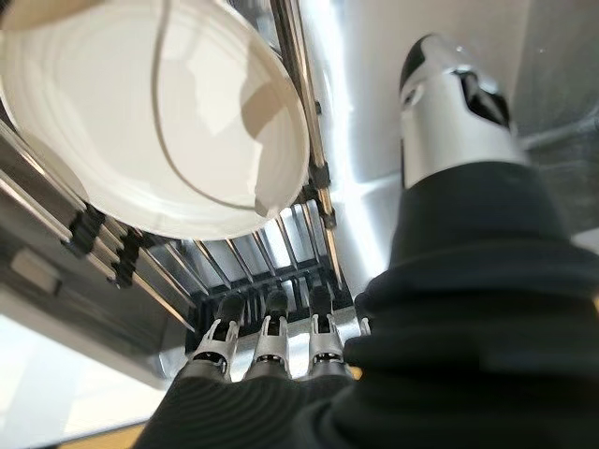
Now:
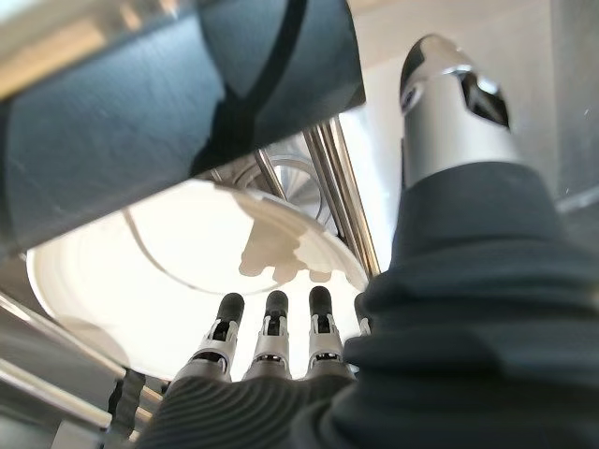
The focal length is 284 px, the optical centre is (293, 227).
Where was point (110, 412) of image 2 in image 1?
[71, 229]
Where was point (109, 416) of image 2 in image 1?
[70, 231]
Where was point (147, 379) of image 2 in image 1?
[106, 216]
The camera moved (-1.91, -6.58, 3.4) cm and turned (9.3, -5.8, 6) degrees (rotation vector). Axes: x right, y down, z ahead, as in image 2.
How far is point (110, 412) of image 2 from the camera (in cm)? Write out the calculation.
Same point in image 1: (71, 229)
Lens distortion: small
Corrected for the turn = (71, 229) rotated by (-9.3, 5.8, -6) degrees = (114, 295)
Parallax in y = 295 - 412 = -117 px
Pixels from centre = 295 - 227 = 68 px
Depth = (focal length × move down - pixels from centre × move ahead) / parallax = (284 × (-6.58) - 68 × 3.4) / (-117) = (-1868.72 - 231.2) / (-117) = -2099.92 / (-117) = 17.9 cm
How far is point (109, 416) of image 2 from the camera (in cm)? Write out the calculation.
Same point in image 1: (70, 231)
Lens distortion: small
Corrected for the turn = (70, 231) rotated by (-9.3, 5.8, -6) degrees = (113, 297)
Parallax in y = 297 - 416 = -119 px
Pixels from centre = 297 - 227 = 70 px
Depth = (focal length × move down - pixels from centre × move ahead) / parallax = (284 × (-6.58) - 70 × 3.4) / (-119) = (-1868.72 - 238) / (-119) = -2106.72 / (-119) = 17.7 cm
